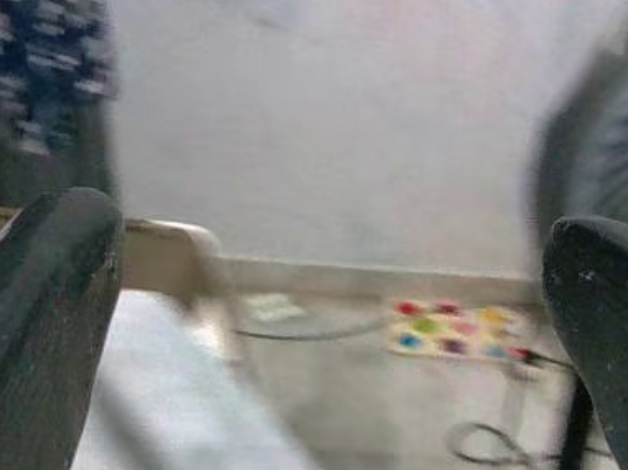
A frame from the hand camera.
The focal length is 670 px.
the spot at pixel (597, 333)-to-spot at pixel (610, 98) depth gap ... 0.365 metres
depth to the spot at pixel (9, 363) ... 0.061 metres
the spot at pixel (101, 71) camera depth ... 1.148 metres
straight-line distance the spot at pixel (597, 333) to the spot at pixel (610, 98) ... 0.415 metres
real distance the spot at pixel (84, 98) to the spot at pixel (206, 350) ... 0.944 metres
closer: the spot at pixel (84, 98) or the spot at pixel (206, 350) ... the spot at pixel (206, 350)
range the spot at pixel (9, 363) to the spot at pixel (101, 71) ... 1.180 metres
